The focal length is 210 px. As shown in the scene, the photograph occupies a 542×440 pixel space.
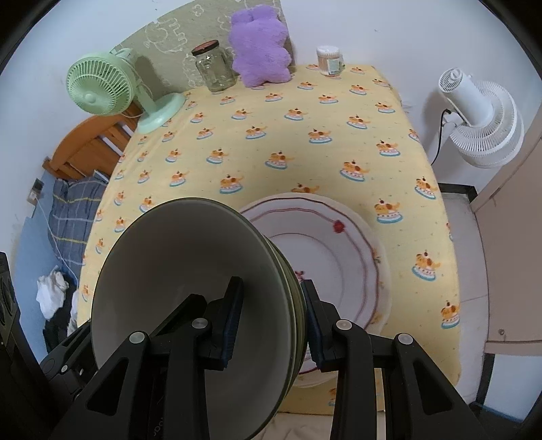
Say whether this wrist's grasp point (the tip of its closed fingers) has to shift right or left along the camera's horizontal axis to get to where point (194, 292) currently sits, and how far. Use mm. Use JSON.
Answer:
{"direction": "left", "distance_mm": 51}

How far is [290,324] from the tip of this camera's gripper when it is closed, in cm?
6.2

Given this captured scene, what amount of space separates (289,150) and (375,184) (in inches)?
5.62

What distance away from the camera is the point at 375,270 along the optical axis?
17.7cm

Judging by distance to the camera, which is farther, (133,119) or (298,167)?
(133,119)

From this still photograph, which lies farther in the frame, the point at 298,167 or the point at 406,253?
the point at 298,167

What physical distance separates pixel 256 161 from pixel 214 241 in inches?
9.61

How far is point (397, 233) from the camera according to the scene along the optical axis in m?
0.23

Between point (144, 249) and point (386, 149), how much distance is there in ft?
1.12

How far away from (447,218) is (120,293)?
0.37 metres

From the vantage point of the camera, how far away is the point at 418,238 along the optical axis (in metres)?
0.22

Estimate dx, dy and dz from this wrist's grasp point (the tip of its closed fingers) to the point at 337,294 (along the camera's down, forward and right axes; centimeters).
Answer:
(2.7, 6.9, 6.8)

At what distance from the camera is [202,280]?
0.12 meters

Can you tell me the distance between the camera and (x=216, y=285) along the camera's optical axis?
0.12 meters

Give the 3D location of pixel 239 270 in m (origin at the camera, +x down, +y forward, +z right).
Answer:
(0.021, 0.108, -0.016)

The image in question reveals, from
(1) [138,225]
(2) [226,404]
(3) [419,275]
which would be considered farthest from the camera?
(3) [419,275]

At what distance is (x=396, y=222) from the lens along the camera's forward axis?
23.4cm

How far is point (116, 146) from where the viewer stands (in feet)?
2.25

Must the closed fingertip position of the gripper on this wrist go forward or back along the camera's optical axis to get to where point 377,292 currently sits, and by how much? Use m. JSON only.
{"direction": "forward", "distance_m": 0.040}

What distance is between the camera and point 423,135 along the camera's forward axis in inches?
22.83

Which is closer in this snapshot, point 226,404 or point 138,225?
point 226,404

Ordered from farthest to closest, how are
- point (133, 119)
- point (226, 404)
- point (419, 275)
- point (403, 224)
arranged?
point (133, 119) → point (403, 224) → point (419, 275) → point (226, 404)

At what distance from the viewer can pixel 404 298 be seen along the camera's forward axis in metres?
0.20

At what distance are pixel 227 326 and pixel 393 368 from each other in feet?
0.22

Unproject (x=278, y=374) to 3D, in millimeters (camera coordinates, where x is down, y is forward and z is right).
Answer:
(52, 63, 3)

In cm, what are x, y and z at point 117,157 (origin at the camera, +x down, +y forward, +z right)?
(-36.1, 77.0, -73.8)

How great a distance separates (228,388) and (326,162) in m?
0.29
